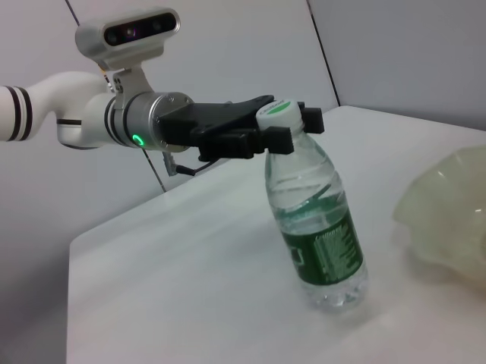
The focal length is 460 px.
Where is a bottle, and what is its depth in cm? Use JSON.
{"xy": [319, 228], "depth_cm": 36.4}
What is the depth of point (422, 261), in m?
0.45
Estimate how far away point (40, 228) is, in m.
0.82
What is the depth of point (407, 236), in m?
0.49
